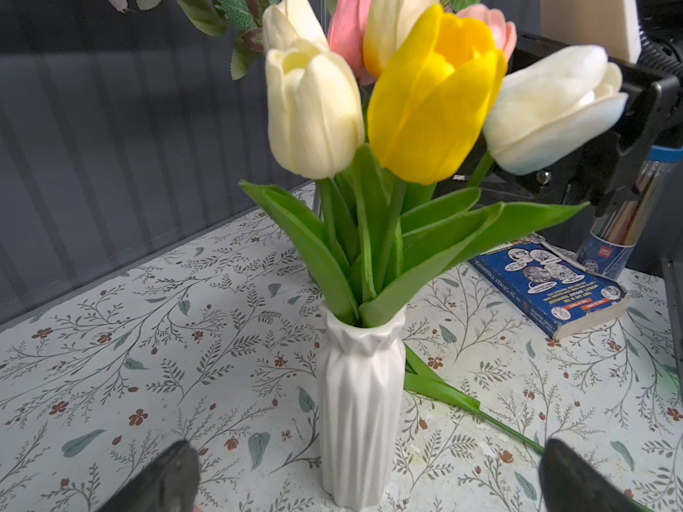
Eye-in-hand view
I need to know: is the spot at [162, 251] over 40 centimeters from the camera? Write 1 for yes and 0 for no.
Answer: 1
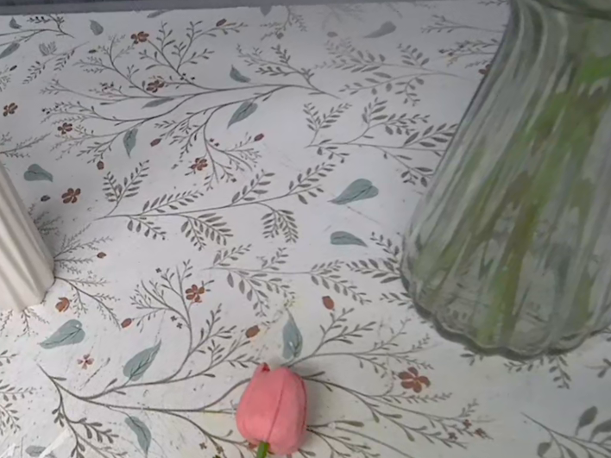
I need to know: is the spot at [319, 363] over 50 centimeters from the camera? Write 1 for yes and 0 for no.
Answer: 0
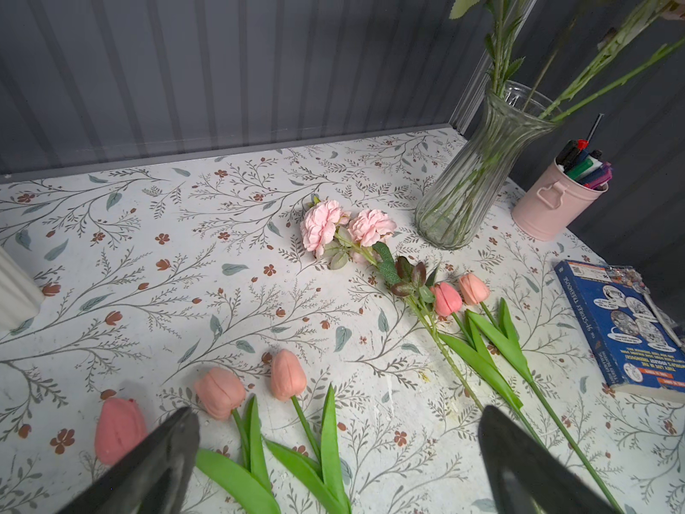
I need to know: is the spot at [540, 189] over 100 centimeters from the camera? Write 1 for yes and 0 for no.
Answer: 0
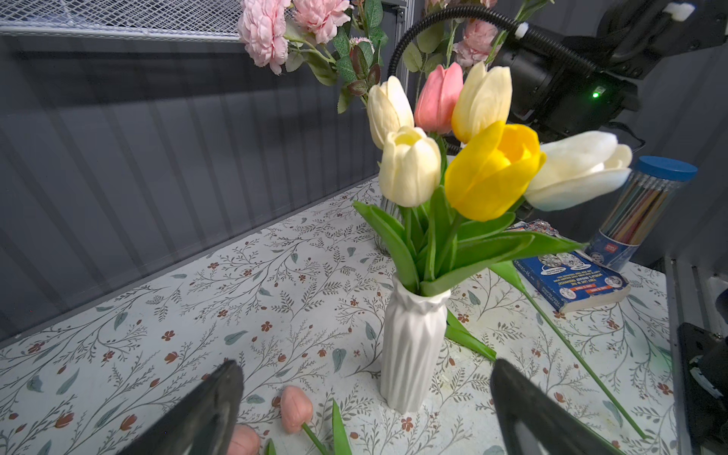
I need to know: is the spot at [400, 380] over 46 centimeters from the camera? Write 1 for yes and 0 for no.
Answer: 0
